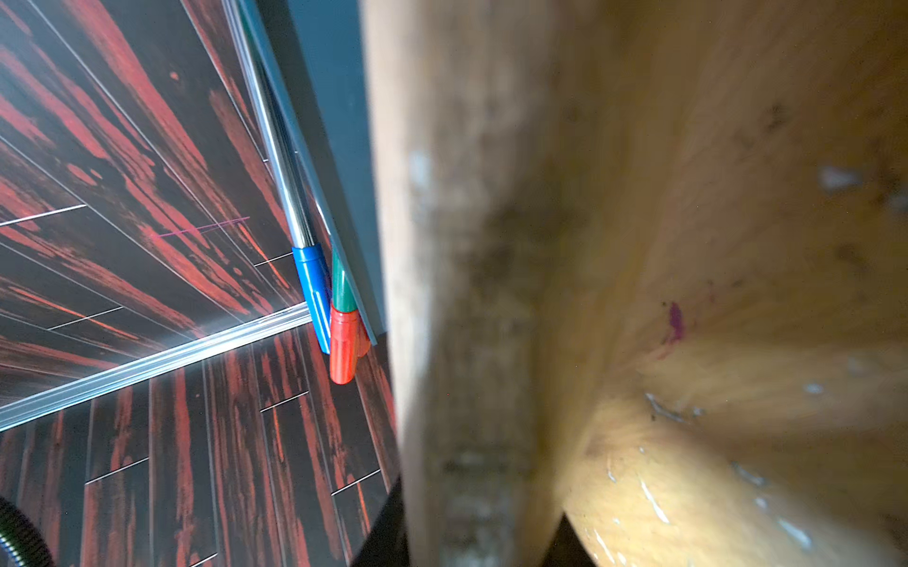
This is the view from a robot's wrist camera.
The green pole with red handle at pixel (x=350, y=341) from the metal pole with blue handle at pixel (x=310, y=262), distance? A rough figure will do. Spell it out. Eight centimetres
